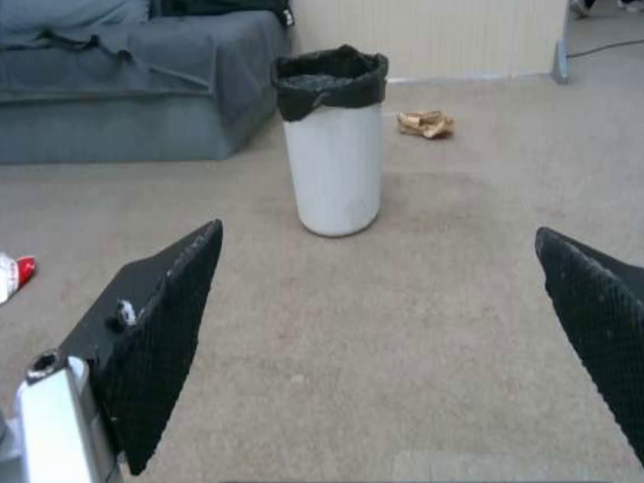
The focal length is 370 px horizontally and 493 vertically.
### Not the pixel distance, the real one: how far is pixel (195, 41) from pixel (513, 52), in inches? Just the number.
53.2

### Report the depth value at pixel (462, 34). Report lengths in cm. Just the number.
165.2

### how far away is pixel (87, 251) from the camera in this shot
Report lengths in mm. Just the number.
904

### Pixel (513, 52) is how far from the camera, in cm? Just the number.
163.8

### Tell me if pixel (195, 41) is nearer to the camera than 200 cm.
yes

